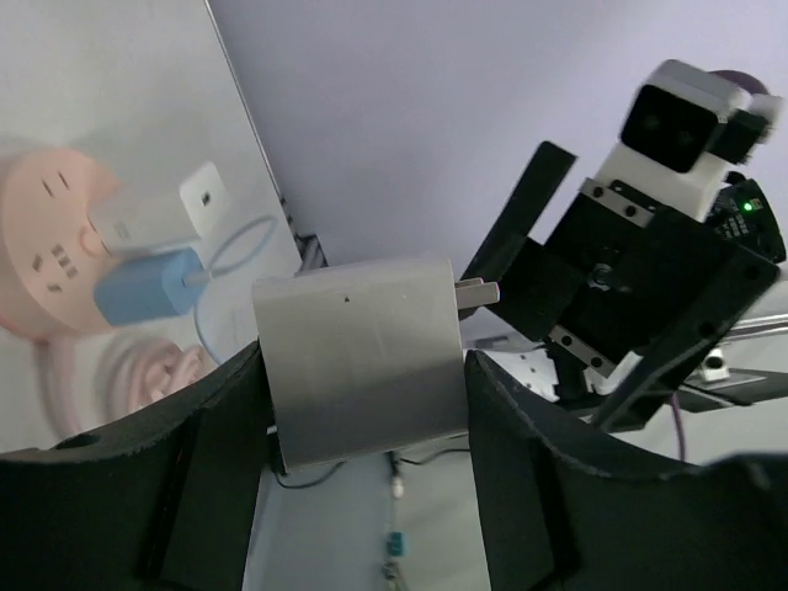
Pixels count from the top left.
- teleop here, will the white adapter block fit between the pads at 2.4 cm open? Write 1 for yes and 0 for no.
- 0
- Find the distance between the white adapter block and the camera. Reply in plain English.
- The camera is separated from the white adapter block by 13.1 cm.
